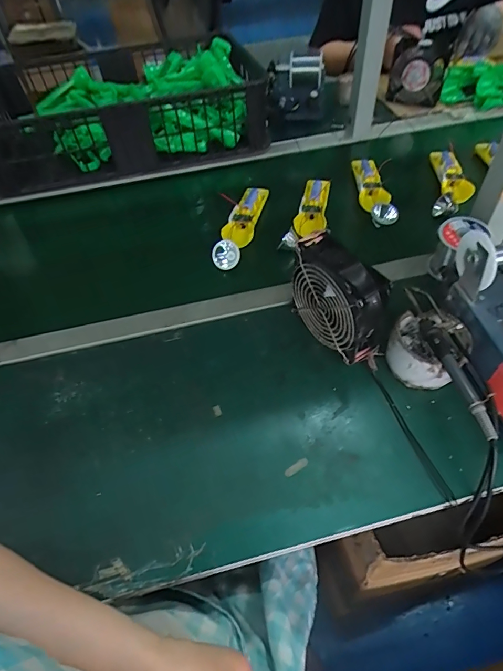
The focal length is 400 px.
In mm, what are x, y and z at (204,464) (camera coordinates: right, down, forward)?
(-50, 138, 426)

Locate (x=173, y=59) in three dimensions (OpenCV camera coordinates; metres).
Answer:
(-0.198, -0.701, 1.008)

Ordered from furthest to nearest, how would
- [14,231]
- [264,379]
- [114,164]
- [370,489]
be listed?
1. [114,164]
2. [14,231]
3. [264,379]
4. [370,489]

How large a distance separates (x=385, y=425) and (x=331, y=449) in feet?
0.22

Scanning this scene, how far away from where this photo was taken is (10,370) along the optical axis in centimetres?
52.0

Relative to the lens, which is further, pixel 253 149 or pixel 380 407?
pixel 253 149

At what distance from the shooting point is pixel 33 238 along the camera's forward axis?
0.81 meters

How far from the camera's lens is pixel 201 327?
1.797ft

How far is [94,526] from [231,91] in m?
0.77

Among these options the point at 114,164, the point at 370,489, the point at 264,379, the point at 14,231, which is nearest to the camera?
the point at 370,489

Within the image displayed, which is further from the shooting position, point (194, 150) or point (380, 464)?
point (194, 150)

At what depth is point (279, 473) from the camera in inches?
16.34

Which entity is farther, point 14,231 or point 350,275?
point 14,231

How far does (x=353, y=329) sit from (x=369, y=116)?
2.034 feet

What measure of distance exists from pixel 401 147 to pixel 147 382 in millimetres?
832

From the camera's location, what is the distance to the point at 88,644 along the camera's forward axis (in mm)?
257

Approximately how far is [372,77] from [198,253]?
0.48m

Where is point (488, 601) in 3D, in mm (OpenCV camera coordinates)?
(565, 635, 950)

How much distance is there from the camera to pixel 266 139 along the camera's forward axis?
0.86 metres

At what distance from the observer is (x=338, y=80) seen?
1.00 m

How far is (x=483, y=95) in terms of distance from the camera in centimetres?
88.0

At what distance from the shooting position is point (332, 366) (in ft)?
1.62

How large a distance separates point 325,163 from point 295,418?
65.5cm
